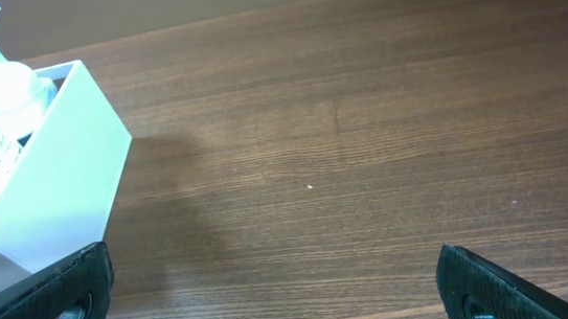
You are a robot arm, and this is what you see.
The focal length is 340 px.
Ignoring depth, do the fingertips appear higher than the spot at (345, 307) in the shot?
yes
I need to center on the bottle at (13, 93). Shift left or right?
left
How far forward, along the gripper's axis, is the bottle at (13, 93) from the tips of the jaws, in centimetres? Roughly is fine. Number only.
17
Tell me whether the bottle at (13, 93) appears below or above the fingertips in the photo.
above
